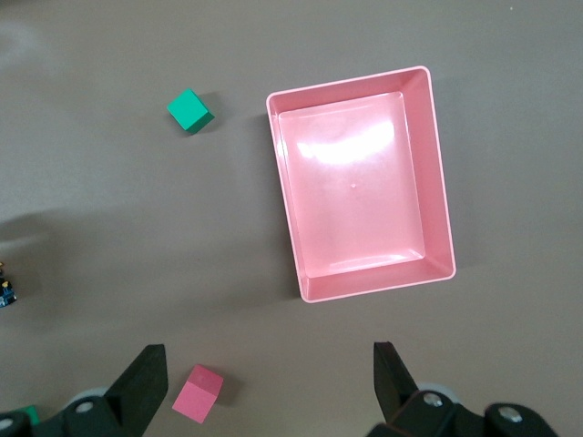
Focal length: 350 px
narrower than 5 inches, the green cube at (193, 116)?
=> Yes.
What is the depth value of the pink tray at (357, 141) (inches)? No need to be exact.
=> 24
How far off is the green cube at (193, 116) from whoever took this picture (inches)? No need to be exact.
=> 22
